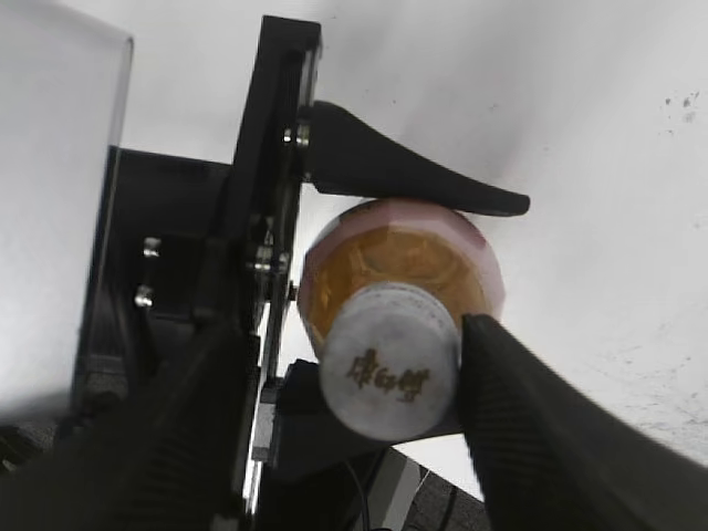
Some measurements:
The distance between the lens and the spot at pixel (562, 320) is 31.9 cm.
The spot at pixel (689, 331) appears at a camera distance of 31.0 cm.
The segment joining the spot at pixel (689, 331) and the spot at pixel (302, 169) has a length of 26.8 cm.
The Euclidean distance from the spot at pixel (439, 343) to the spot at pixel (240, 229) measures 6.1 cm.
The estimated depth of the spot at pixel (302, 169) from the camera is 15.2 cm.
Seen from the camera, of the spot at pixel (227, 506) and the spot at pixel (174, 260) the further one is the spot at pixel (227, 506).
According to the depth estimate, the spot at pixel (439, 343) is 10.4 cm from the camera.
